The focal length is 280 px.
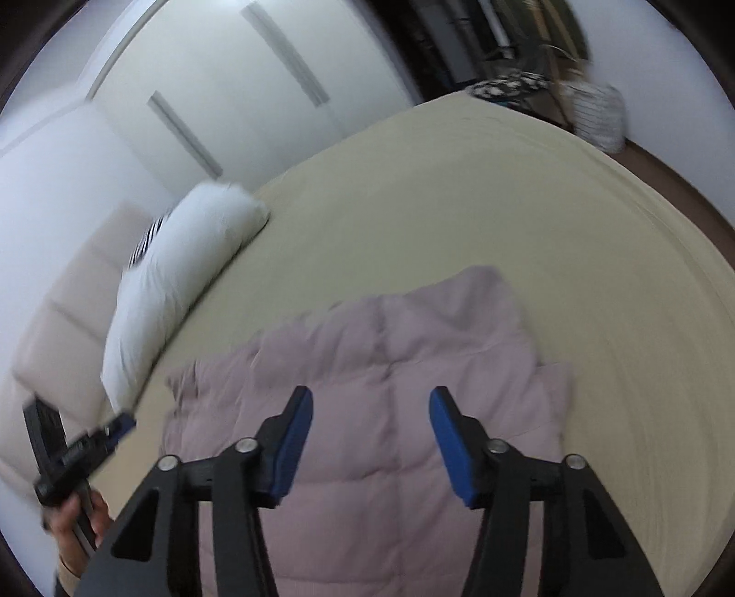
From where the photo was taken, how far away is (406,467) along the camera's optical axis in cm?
20.8

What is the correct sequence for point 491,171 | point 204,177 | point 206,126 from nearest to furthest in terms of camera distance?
point 491,171 < point 206,126 < point 204,177

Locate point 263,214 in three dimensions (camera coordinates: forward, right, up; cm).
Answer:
(80.8, -32.9, 32.9)

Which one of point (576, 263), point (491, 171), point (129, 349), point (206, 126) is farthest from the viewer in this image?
point (206, 126)

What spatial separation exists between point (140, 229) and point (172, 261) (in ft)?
3.702

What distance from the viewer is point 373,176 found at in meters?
0.665

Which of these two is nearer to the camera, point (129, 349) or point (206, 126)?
point (129, 349)

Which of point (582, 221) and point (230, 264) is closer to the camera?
point (582, 221)

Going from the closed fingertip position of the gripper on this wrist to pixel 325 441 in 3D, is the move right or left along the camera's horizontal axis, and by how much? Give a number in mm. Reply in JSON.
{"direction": "left", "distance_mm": 43}

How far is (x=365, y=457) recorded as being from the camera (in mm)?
227

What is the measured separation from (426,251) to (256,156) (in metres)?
1.849

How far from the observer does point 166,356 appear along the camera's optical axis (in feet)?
2.307

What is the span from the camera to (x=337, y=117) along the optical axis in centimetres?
150.1

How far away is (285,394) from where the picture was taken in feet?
1.036

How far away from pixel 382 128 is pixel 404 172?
1.871 ft

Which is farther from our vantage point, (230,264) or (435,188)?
(230,264)

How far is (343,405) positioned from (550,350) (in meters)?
0.207

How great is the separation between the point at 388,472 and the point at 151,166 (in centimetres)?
253.2

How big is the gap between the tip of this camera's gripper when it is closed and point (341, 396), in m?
0.158

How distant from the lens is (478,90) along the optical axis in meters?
1.085

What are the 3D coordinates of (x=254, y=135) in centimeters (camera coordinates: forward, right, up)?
(152.1, -77.8, 125.3)

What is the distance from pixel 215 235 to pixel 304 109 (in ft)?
4.337

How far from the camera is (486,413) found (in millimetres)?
203

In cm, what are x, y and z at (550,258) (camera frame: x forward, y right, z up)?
(27.7, 21.4, 7.0)

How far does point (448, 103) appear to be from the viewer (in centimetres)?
85.6

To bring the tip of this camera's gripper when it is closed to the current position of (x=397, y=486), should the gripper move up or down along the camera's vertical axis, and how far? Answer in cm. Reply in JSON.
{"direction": "down", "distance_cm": 10.1}

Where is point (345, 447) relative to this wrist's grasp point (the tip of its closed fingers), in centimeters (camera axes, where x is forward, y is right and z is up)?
(11.4, -2.2, -8.3)
